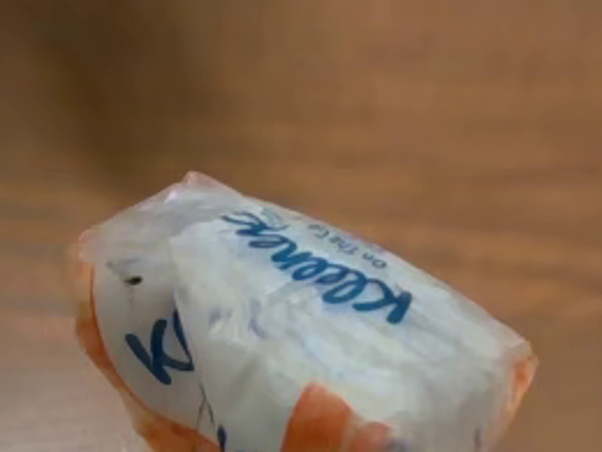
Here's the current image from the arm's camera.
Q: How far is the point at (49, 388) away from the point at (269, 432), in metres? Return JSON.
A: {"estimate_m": 0.174}
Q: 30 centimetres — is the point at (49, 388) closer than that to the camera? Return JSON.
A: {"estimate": true}
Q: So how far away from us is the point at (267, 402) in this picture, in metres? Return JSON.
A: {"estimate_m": 0.064}
